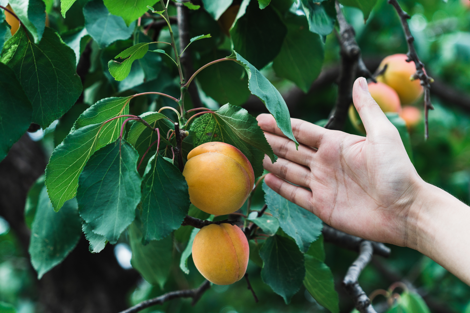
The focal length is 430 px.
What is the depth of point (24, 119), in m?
0.29
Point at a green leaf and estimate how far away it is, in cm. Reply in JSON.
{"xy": [82, 147], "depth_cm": 29.8}
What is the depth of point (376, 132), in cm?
35.7
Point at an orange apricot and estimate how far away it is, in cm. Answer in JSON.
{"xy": [218, 177], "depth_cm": 30.3}
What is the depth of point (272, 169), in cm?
42.3
